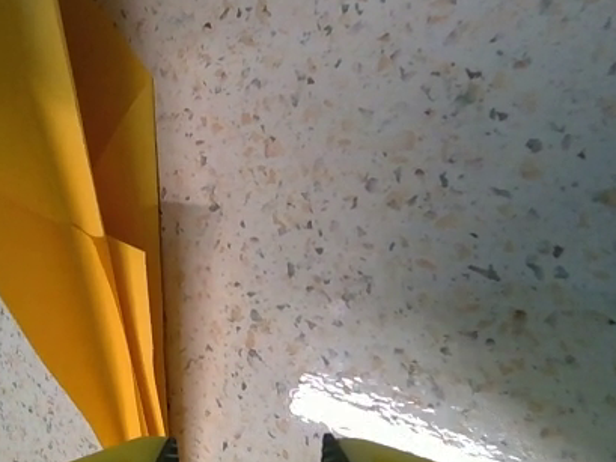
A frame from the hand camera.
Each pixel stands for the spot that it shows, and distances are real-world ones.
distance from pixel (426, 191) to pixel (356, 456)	5.1 centimeters
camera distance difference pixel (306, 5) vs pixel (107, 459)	4.6 centimeters
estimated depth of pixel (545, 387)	10.2 centimeters
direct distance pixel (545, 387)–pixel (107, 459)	7.2 centimeters
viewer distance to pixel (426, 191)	11.1 centimeters
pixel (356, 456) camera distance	8.0 centimeters
